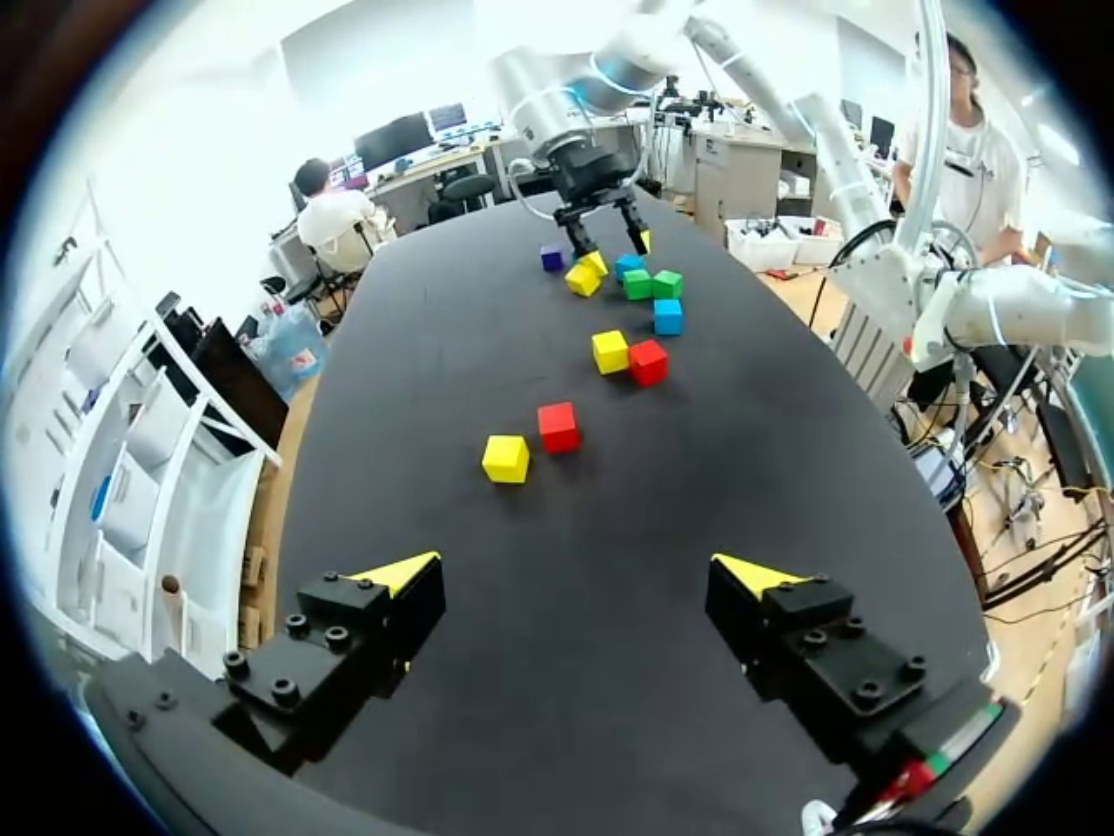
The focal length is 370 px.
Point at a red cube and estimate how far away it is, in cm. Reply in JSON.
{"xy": [559, 427], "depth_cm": 31.2}
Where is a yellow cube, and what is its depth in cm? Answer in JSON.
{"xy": [509, 453], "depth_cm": 30.2}
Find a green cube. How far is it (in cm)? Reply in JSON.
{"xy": [667, 283], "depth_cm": 42.7}
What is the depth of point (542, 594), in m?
0.254
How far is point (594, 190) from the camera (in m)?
0.416
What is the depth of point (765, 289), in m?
0.451
